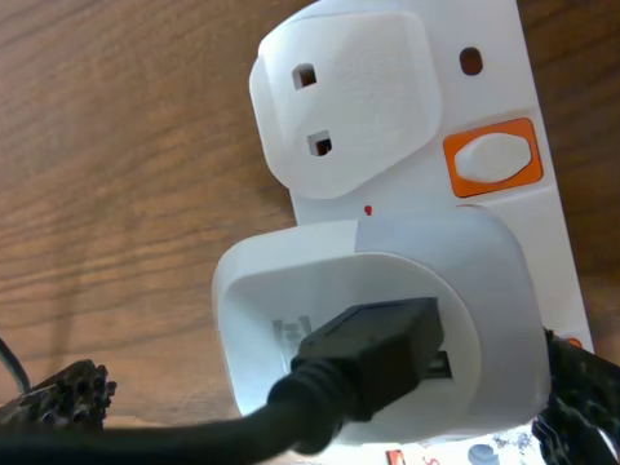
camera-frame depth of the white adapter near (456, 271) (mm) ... 72
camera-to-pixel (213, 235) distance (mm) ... 158
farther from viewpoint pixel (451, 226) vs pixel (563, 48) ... pixel (563, 48)
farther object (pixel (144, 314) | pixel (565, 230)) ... pixel (144, 314)
